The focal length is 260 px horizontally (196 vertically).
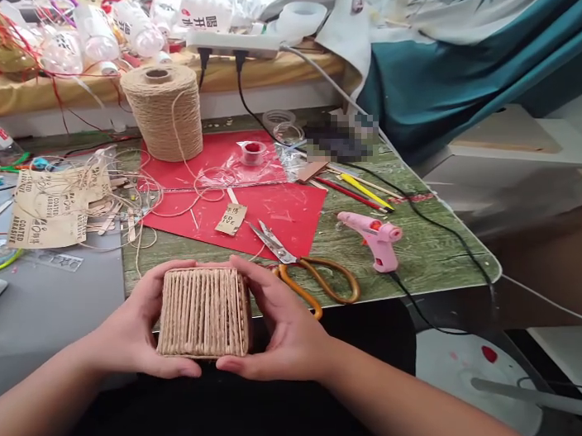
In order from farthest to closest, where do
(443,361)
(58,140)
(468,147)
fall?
(443,361)
(468,147)
(58,140)

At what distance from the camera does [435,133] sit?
746 mm

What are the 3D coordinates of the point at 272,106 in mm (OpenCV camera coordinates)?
(-49, -351, 632)

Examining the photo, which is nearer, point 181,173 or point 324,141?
point 181,173

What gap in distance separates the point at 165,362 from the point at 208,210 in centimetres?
32.1

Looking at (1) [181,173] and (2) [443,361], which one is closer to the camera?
(1) [181,173]

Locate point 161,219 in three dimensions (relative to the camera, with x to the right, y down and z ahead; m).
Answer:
(-0.230, 0.004, 0.424)

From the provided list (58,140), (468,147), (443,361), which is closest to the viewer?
(58,140)

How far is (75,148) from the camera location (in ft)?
1.55

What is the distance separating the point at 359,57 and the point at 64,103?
57.6cm

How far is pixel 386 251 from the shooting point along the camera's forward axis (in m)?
0.44

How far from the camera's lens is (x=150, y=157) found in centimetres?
50.2

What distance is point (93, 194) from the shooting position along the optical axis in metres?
0.40

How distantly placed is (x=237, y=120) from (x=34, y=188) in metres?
0.49

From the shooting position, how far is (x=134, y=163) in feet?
1.58

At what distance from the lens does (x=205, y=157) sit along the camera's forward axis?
539mm

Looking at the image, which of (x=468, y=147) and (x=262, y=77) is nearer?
(x=262, y=77)

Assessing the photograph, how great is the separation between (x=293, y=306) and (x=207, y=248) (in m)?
0.23

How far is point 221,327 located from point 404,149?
2.543 ft

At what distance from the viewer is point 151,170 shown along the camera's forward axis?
0.47m

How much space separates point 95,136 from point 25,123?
17.9cm

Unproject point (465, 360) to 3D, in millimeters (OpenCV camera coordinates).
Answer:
(545, 633, 1100)

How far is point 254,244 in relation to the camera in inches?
17.22
